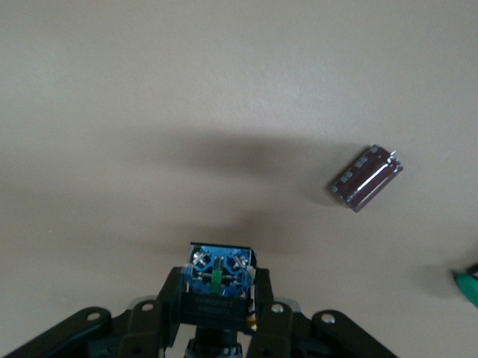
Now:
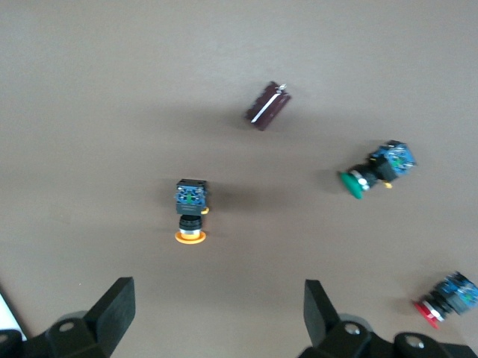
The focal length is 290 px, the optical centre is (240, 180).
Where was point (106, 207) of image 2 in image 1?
[125, 292]
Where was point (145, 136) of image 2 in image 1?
[188, 205]
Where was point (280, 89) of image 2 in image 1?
[390, 157]
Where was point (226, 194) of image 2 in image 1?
[291, 288]
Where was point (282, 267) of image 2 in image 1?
out of view
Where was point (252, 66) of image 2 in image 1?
[344, 123]
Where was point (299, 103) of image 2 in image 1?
[405, 175]
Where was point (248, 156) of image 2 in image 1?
[326, 240]
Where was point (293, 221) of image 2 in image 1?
[380, 330]
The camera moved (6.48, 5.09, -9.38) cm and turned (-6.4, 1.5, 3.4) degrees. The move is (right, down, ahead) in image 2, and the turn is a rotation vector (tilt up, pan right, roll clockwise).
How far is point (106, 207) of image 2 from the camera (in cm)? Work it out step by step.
Same point in image 1: (125, 292)
Lens distortion: small
Corrected for the turn = (125, 292) rotated by (6.4, -1.5, -3.4) degrees = (126, 264)
Shift in y = 264 - 207 = 57 px
Pixels from centre = 264 - 180 = 84 px
Depth = (focal length * move down - pixels from centre * move ahead) / shift = (290 * 5.09 - 84 * (-9.38)) / 57 = (1476.1 - (-787.92)) / 57 = 2264.02 / 57 = 39.7 cm
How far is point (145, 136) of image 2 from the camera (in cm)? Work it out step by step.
Same point in image 1: (188, 205)
Lens distortion: small
Corrected for the turn = (188, 205) rotated by (6.4, -1.5, -3.4) degrees = (181, 176)
Shift in y = 176 - 136 = 40 px
Pixels from centre = 176 - 180 = -4 px
Depth = (focal length * move down - pixels from centre * move ahead) / shift = (290 * 5.09 - (-4) * (-9.38)) / 40 = (1476.1 - 37.52) / 40 = 1438.58 / 40 = 36.0 cm
